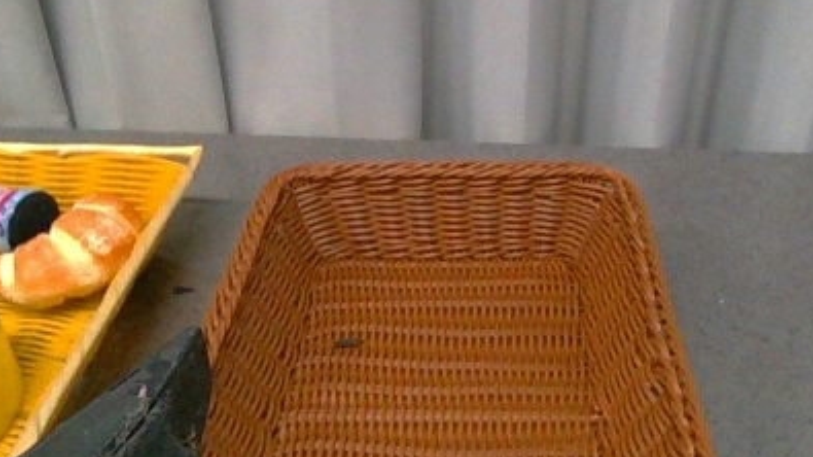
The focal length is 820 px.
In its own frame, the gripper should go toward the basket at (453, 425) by 1.4 cm to the left and 26.5 cm down.
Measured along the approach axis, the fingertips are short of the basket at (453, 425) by 22.9 cm.
